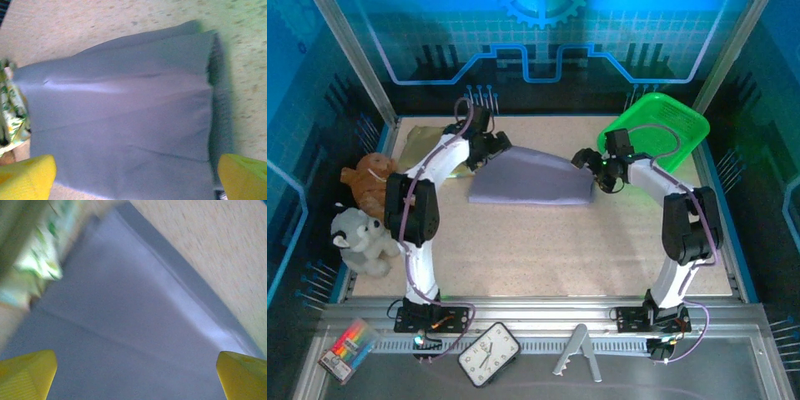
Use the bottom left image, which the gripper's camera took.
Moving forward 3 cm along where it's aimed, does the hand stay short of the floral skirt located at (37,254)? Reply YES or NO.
YES
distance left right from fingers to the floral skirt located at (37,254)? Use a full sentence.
The side-to-side move that centers the gripper on the floral skirt located at (37,254) is 74 mm to the left.
